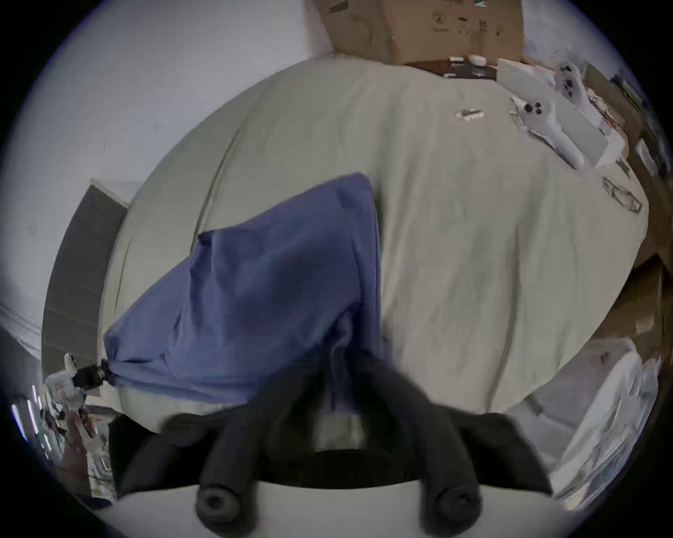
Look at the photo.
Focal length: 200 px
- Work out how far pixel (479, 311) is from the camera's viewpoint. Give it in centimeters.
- 10.6 cm.
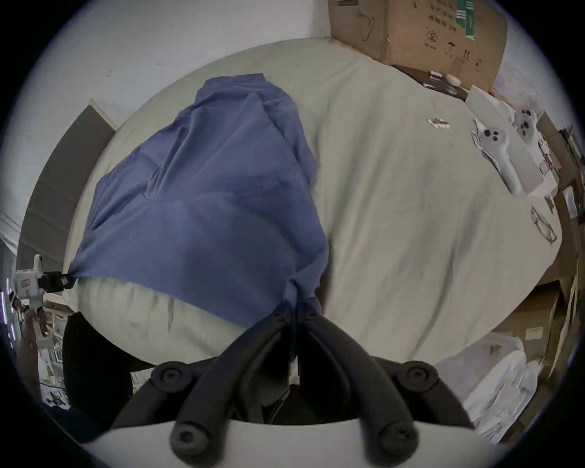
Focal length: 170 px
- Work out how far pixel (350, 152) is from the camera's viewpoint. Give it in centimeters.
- 16.4 cm.
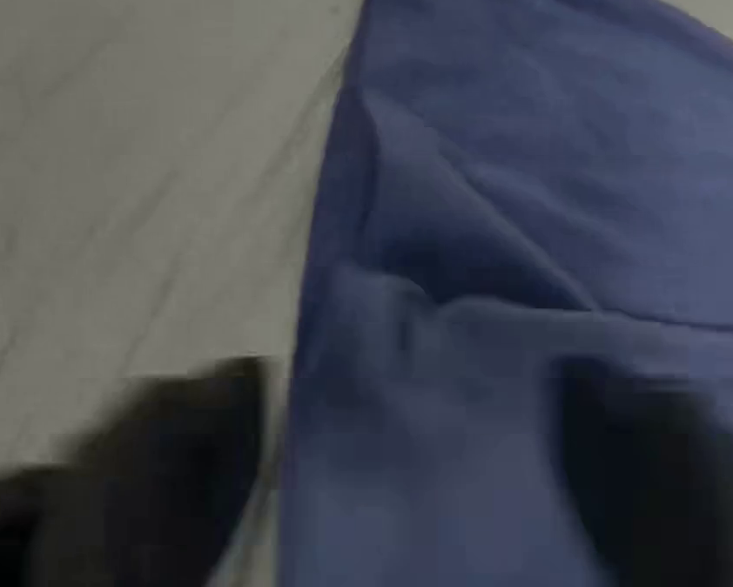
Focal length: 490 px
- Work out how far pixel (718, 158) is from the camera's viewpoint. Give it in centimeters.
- 21.2 cm.
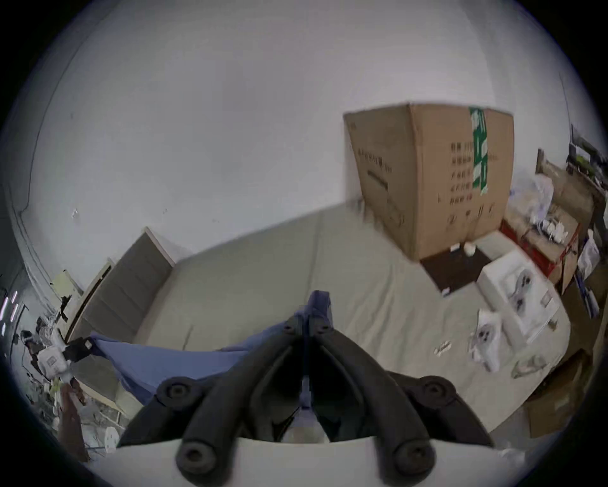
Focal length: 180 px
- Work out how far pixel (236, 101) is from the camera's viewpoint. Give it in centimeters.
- 70.6 cm.
